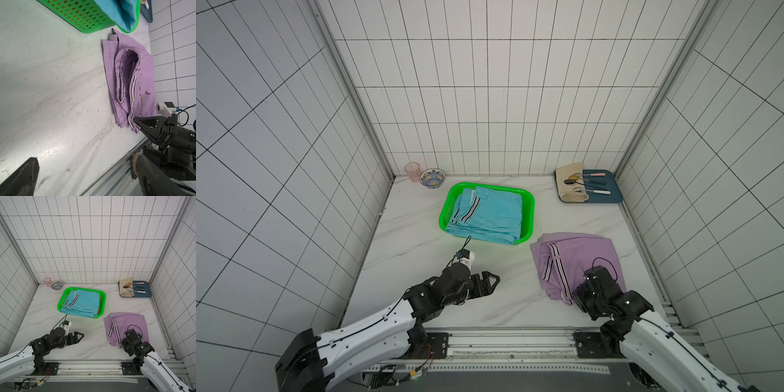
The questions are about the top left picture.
From the lens, the lilac folded pants near x=125, y=71 is about 34.8 centimetres away.
From where the picture was taken, the spot at pixel x=77, y=128 is about 21.4 centimetres away.
Comparing how far the spot at pixel x=8, y=149 and the spot at pixel x=61, y=157 are from the camera, the farther is the spot at pixel x=61, y=157.
The depth of the spot at pixel x=32, y=58 is 14.9 centimetres.
From where the picture was taken, the spot at pixel x=48, y=51 is about 17.1 centimetres away.
From the lens, the spot at pixel x=65, y=154 is about 18.9 centimetres away.
The spot at pixel x=32, y=73 appears at a camera distance of 14.8 centimetres.
Taking depth into account, the lilac folded pants near x=125, y=71 and the spot at pixel x=48, y=51 are 24.0 centimetres apart.
